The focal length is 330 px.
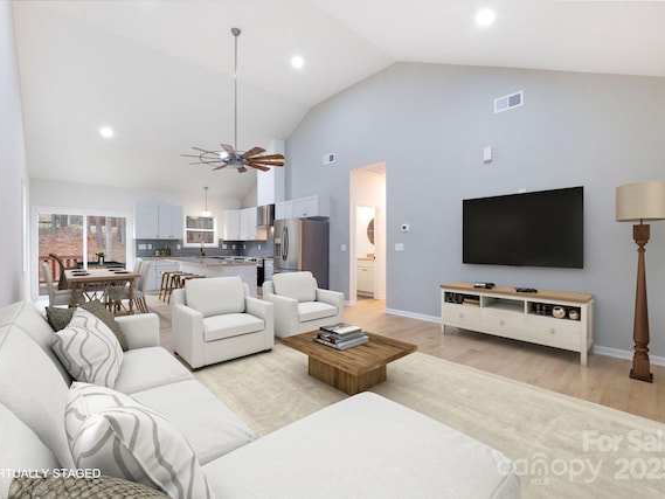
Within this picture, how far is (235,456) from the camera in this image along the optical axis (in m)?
1.17

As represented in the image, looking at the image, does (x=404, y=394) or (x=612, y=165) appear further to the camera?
(x=612, y=165)

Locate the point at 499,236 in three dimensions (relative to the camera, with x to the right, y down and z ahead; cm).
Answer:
(208, -16, 414)

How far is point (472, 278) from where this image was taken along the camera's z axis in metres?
4.48

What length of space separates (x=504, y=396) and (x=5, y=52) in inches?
193

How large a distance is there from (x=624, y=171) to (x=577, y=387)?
2206mm

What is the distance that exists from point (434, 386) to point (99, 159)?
7.66 meters

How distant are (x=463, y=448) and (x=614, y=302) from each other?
3.24 metres

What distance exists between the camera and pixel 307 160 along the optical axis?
23.3ft

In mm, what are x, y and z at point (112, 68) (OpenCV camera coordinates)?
(-3413, -2813, 5103)

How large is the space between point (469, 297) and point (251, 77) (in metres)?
5.04

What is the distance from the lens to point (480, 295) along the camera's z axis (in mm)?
3888

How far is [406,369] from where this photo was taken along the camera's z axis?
3027mm

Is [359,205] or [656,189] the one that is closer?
[656,189]

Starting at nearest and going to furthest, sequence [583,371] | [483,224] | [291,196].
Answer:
1. [583,371]
2. [483,224]
3. [291,196]

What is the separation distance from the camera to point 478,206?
435 centimetres

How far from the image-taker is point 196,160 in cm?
758

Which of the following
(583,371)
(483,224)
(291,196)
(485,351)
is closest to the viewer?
(583,371)

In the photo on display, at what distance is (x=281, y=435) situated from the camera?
130 centimetres

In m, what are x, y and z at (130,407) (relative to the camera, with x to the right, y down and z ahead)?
(-0.50, 0.39, 0.82)

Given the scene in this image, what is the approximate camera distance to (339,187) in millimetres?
6368

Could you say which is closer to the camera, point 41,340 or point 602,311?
point 41,340

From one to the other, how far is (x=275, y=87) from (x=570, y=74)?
4582mm
